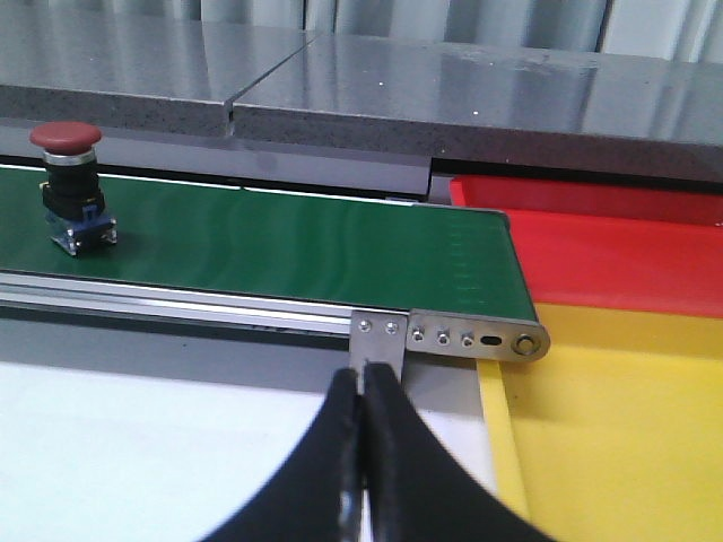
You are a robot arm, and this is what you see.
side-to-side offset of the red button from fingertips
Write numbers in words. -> Seventeen centimetres to the left
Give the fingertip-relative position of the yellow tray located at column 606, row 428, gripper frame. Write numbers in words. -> Fourteen centimetres to the right, fourteen centimetres down, eighteen centimetres forward
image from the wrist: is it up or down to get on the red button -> Up
